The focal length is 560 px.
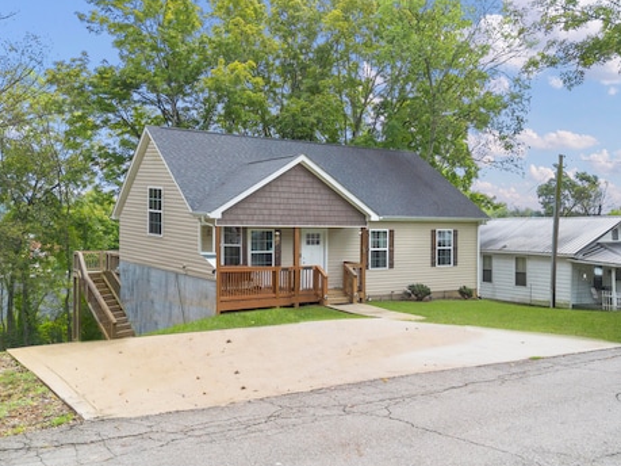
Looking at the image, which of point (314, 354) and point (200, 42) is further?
point (200, 42)

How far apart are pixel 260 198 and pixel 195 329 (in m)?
4.18

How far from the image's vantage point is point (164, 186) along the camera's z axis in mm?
17875

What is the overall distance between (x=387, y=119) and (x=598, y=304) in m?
14.5

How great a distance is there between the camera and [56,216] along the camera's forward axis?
2482 cm

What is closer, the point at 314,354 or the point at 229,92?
the point at 314,354

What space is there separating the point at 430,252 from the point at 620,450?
15258mm

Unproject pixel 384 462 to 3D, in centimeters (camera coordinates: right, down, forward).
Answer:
(66, 202, 490)

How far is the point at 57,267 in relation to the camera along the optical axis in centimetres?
2638

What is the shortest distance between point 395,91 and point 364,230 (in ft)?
49.5

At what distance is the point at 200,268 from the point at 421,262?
26.7ft

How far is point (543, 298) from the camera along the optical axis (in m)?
24.2

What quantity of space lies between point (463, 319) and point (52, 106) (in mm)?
13637

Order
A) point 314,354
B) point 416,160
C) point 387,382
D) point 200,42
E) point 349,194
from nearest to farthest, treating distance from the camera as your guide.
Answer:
point 387,382 < point 314,354 < point 349,194 < point 416,160 < point 200,42

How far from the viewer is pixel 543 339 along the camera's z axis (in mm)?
11701

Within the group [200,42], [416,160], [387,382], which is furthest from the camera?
[200,42]

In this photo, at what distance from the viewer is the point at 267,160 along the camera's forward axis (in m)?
18.3

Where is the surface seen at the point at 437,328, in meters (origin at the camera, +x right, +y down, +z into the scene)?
(2.95, 2.21, 12.82)

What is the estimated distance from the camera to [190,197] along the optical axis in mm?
16347

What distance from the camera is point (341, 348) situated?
1053cm

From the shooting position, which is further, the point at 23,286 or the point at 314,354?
the point at 23,286

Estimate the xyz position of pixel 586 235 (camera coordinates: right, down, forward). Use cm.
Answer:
(1222, 9, 2407)

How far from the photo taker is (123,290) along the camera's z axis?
2115 cm
